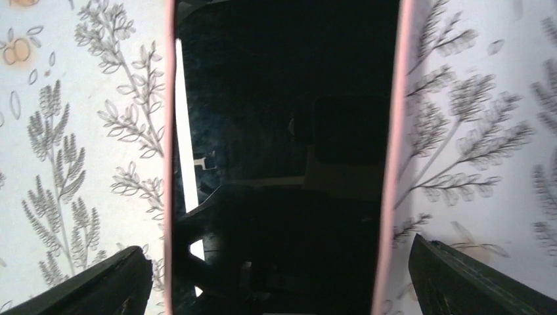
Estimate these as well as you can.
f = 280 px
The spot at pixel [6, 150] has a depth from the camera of 0.121 m.
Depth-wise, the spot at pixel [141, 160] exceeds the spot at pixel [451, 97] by 0.021 m.
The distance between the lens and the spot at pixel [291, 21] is 0.095 m.
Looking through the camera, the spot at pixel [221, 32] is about 0.100 m away.
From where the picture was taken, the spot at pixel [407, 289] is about 0.098 m away.
